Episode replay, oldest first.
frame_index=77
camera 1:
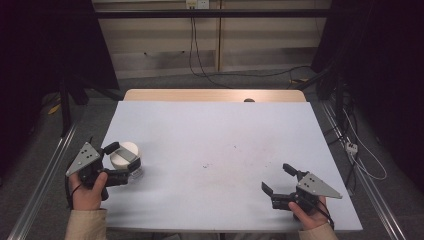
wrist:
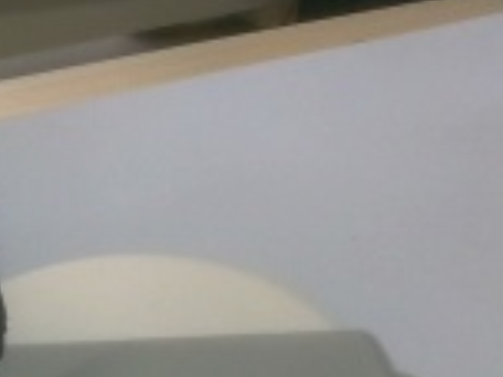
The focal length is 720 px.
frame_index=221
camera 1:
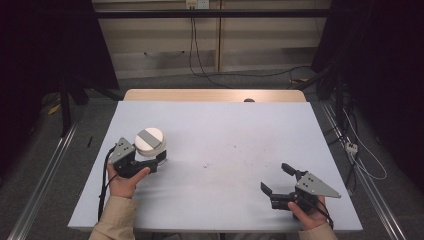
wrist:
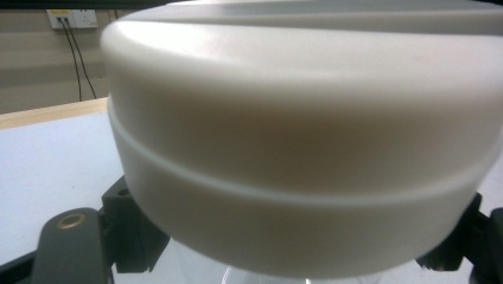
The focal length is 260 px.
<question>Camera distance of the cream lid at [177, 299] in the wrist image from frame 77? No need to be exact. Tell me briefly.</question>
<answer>Somewhere near 5in.</answer>
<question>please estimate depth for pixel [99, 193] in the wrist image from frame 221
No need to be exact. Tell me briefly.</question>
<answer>Depth: 8in.</answer>
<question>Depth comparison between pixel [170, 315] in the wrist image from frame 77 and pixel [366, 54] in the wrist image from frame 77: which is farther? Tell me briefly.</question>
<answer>Probably pixel [366, 54] in the wrist image from frame 77.</answer>
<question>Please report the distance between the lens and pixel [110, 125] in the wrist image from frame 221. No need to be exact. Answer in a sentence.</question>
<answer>The camera is 12in from pixel [110, 125] in the wrist image from frame 221.</answer>
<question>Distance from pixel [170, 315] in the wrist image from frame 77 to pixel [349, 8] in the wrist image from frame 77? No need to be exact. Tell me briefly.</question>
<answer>67in</answer>
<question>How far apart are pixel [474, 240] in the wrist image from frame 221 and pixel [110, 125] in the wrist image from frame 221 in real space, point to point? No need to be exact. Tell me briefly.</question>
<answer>Close to 13in.</answer>
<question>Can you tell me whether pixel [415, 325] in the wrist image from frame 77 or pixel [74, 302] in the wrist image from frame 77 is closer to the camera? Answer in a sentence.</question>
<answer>Pixel [74, 302] in the wrist image from frame 77 is closer.</answer>
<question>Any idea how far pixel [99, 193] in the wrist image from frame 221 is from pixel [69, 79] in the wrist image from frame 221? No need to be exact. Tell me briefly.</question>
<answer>Roughly 50in.</answer>
